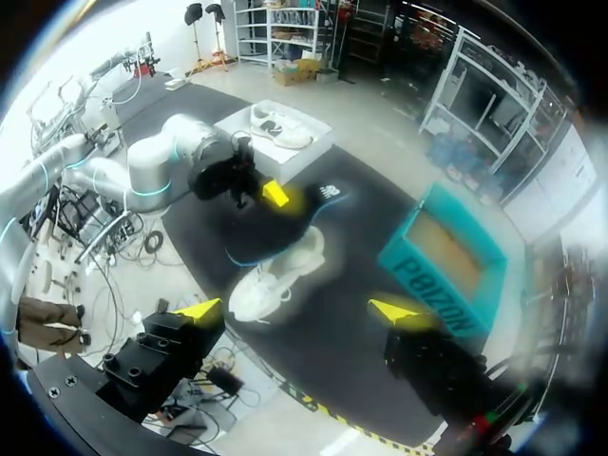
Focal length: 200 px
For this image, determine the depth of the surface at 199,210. 59.8 cm
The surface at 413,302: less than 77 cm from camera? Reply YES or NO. YES
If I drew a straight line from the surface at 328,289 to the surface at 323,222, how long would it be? 19.7 cm
